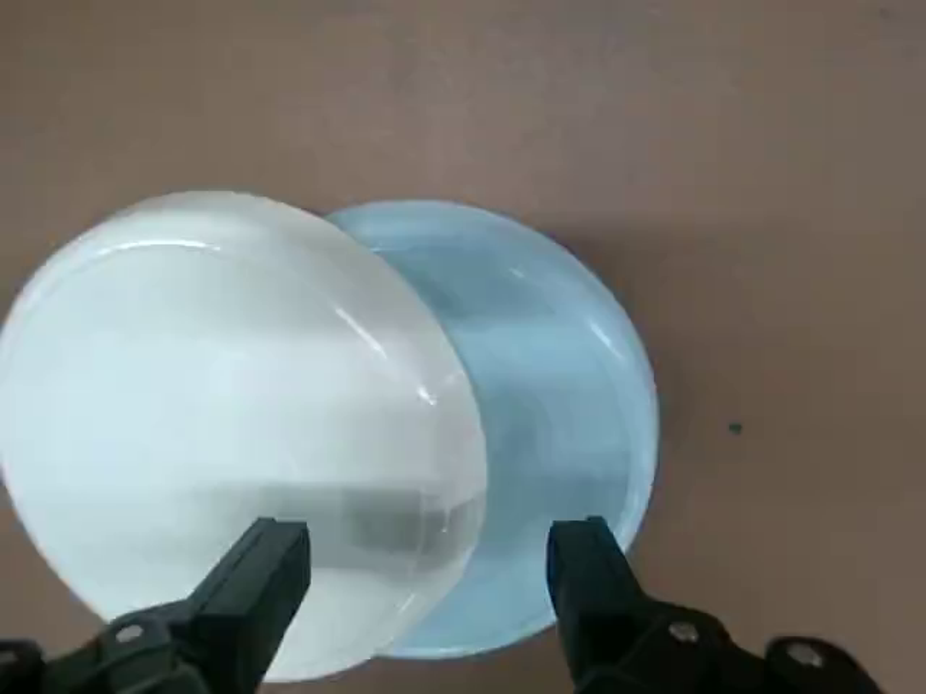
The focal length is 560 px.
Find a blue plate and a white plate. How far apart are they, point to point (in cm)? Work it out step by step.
Blue plate: pixel (557, 392), depth ≈ 18.8 cm
White plate: pixel (219, 420), depth ≈ 17.0 cm
Gap across the image ≈ 10.6 cm
Depth gap = 18.8 - 17.0 = 1.8 cm
Straight-line distance = √(gap across the image² + depth gap²) = √(10.6² + 1.8²) = 10.8 cm
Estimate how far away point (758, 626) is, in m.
0.240
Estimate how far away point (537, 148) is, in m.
0.189
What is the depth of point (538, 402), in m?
0.189
